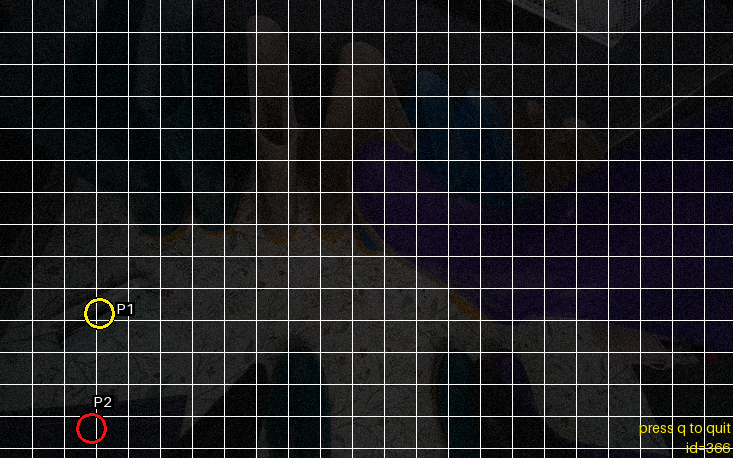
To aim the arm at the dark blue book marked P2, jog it 12 inches to the left and 9 inches down.
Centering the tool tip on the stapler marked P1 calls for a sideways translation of 13 inches to the left.
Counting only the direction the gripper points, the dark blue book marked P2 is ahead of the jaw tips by 4 inches.
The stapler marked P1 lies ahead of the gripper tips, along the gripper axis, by 7 inches.
